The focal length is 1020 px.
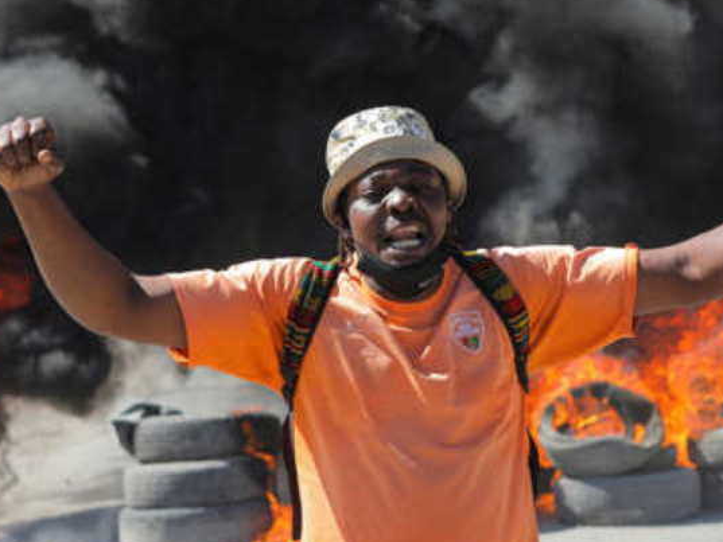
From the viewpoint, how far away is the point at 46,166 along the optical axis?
6.72 ft

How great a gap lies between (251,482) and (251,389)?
28.2 ft

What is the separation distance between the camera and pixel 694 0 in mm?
15675

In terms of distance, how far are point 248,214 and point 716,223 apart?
726cm

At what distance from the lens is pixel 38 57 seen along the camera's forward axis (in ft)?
48.3

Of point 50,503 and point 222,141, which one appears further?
point 222,141

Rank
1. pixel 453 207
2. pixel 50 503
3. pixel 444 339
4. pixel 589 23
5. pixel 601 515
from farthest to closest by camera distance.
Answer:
1. pixel 589 23
2. pixel 50 503
3. pixel 601 515
4. pixel 453 207
5. pixel 444 339

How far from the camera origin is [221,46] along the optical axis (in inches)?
647

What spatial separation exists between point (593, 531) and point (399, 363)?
284 inches

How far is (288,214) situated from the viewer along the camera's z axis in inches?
628

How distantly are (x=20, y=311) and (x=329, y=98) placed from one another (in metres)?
5.96

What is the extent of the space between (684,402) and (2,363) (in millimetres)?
8185

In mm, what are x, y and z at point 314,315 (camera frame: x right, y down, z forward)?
(-104, 98, 2253)

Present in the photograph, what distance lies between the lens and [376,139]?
2.32 metres

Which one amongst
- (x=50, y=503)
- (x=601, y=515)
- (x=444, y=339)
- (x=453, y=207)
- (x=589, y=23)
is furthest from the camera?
(x=589, y=23)

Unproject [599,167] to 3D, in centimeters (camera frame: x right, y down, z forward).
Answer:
(350, -153, 1486)

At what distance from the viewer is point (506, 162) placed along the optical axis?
50.3 feet

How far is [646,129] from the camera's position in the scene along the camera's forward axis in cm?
1538

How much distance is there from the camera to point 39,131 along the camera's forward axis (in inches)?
80.6

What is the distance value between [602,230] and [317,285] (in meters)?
12.7

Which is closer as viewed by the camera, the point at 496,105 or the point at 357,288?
the point at 357,288

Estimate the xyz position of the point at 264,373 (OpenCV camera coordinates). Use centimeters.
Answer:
(-22, 23, 234)
